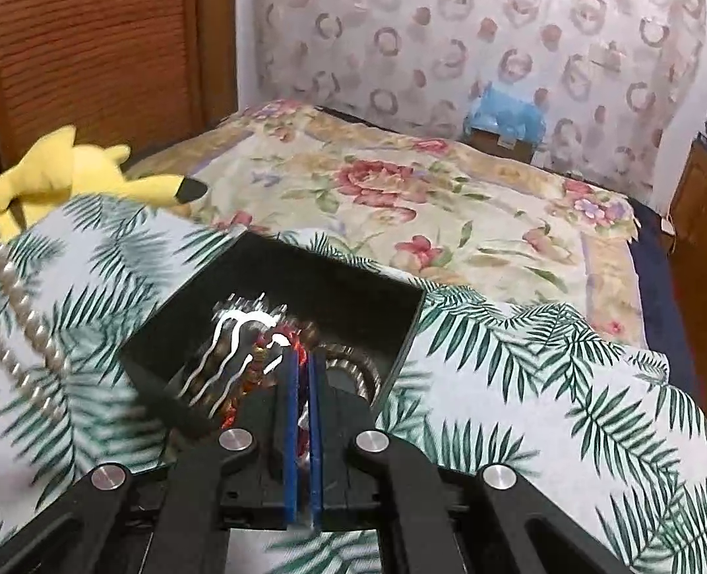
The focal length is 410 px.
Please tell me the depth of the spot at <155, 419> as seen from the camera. Around 0.21m
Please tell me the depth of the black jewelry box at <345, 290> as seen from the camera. Around 0.26m
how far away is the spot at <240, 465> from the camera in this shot Around 0.07m
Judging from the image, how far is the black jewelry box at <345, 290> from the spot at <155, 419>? Around 0.14m
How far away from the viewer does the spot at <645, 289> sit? Around 0.82m
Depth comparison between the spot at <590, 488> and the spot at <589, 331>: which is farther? The spot at <589, 331>
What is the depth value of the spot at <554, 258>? Around 0.88m
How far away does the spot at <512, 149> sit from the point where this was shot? Around 1.62m
